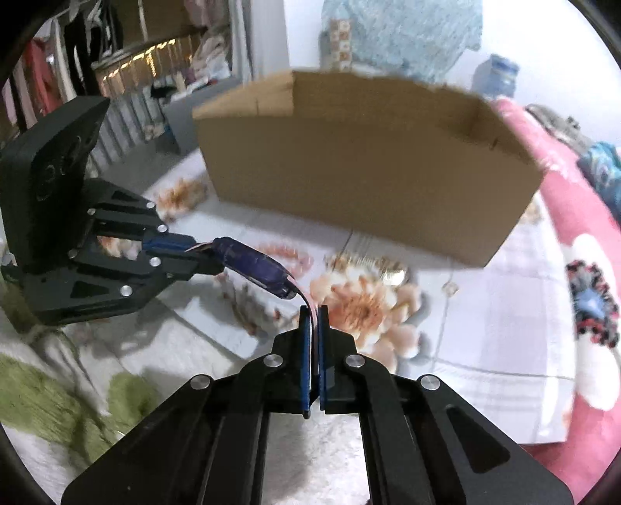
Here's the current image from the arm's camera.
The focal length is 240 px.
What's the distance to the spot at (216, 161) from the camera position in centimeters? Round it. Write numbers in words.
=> twenty-three centimetres
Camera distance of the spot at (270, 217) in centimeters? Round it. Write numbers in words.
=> twenty-six centimetres
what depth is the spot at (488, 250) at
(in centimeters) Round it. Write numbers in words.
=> eighteen centimetres
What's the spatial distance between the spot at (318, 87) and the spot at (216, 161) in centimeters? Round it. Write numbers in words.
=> twenty centimetres
